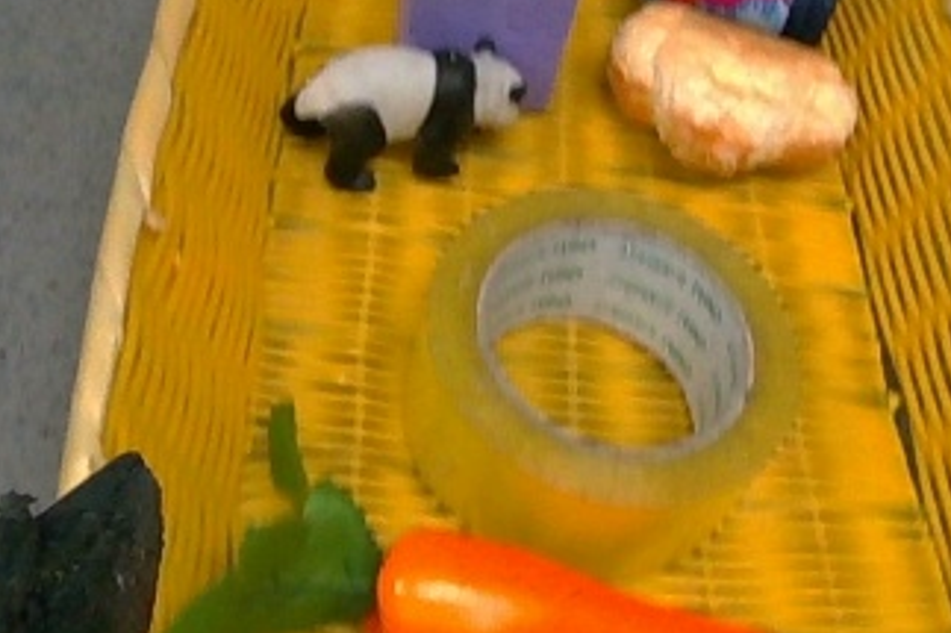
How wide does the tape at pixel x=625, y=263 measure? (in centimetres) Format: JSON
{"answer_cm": 10.4}
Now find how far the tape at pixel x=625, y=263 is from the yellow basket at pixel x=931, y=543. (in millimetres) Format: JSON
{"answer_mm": 133}
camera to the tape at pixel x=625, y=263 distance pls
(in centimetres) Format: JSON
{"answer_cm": 37.2}
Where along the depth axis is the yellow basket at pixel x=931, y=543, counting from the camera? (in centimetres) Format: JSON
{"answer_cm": 37.4}
